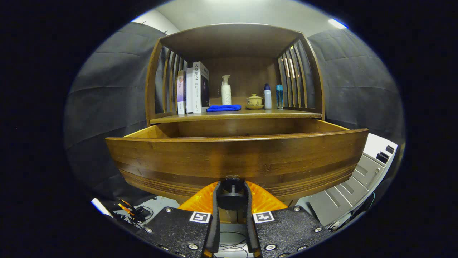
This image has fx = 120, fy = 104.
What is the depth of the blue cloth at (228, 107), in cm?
53.5
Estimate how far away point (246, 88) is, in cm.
61.6
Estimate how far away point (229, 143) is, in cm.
13.7
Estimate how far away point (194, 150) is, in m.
0.14
